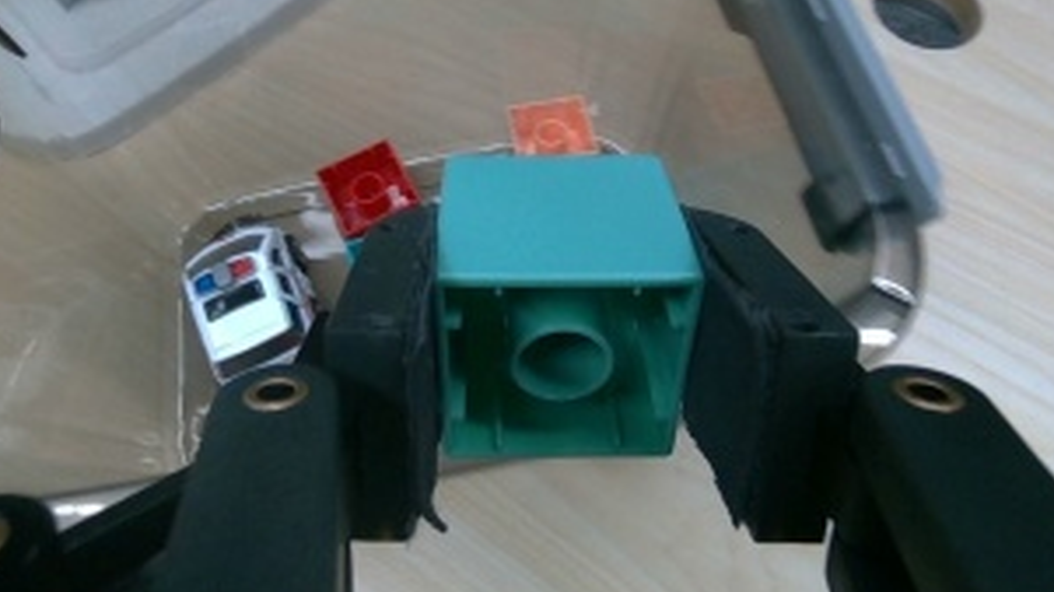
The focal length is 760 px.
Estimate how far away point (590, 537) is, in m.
0.26
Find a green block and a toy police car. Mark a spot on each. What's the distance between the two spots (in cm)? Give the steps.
Green block: pixel (569, 264), depth ≈ 9.4 cm
Toy police car: pixel (250, 288), depth ≈ 25.9 cm
Gap in the image plane ≈ 9.3 cm
Depth gap = 25.9 − 9.4 = 16.5 cm
Distance = √(gap in the image plane² + depth gap²) = √(9.3² + 16.5²) = 18.9 cm
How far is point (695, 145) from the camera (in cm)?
26.1
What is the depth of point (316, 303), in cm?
29.7
